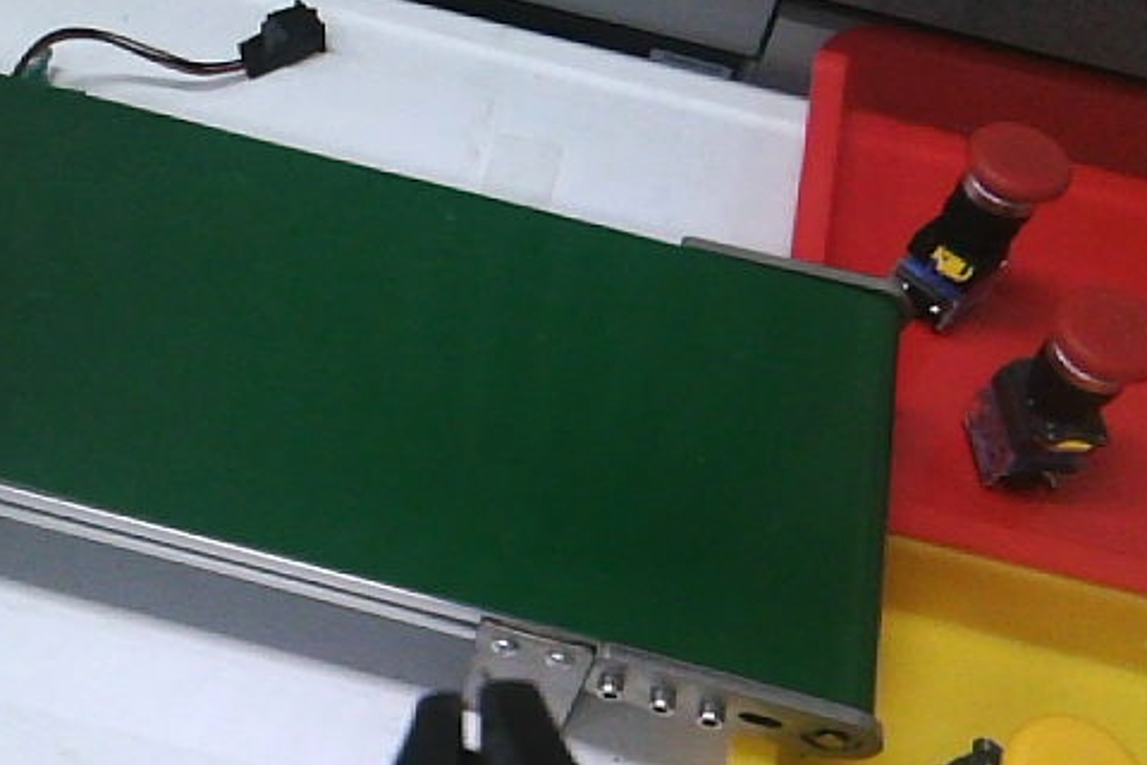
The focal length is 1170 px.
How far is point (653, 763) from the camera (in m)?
0.378
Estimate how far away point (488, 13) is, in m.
0.557
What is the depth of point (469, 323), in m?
0.374
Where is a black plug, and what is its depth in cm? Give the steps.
Position in the image: (292, 34)
Edges: (241, 55), (320, 22)
Size in pixels = √((320 − 241)² + (55 − 22)²) = 86 px
Actual size ≈ 3.9 cm
Depth = focal length × actual size ÷ size in pixels = 1170 × 3.9 ÷ 86 = 53.1 cm
